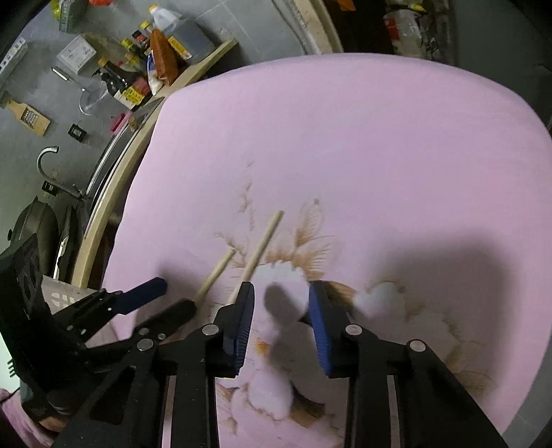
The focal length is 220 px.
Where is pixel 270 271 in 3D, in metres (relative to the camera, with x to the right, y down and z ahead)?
(-0.003, 0.030, 0.135)

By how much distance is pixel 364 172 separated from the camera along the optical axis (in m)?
0.13

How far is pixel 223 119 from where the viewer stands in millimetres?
208

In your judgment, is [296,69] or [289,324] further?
[296,69]

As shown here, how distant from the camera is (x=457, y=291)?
78 mm

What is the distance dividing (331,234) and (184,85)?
1.631 ft

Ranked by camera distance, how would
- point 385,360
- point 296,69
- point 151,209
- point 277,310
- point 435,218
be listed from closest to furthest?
point 385,360
point 435,218
point 277,310
point 296,69
point 151,209

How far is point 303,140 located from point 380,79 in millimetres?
87

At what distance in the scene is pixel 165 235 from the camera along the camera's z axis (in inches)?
7.90

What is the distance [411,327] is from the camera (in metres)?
0.09

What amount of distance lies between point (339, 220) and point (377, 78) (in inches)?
4.96

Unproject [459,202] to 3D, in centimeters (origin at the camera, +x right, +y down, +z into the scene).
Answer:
(10.3, -1.4, 9.0)

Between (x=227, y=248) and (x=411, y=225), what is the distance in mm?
123

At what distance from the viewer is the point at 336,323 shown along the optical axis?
8.4 centimetres

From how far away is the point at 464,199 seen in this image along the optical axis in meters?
0.09

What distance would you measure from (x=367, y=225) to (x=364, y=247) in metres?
0.01

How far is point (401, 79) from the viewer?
4.92 inches

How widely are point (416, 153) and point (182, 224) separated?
19.8cm

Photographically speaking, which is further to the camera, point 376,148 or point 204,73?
point 204,73

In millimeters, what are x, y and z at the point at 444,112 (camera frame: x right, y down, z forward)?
(116, -80, 104)

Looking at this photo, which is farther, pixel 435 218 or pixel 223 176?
pixel 223 176

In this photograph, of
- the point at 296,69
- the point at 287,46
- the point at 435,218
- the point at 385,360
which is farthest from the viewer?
the point at 287,46

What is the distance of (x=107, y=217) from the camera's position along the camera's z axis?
36.3 centimetres
